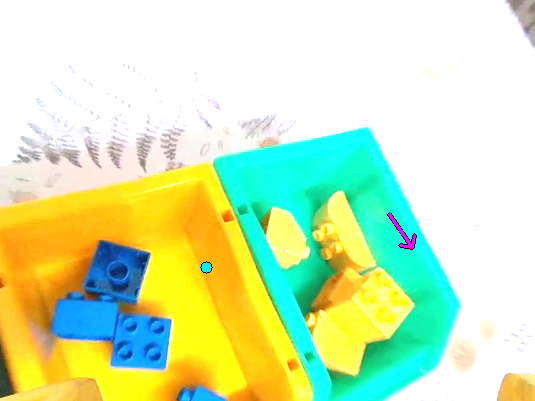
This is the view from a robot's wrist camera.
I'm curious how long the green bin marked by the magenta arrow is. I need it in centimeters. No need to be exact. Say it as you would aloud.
Eighteen centimetres

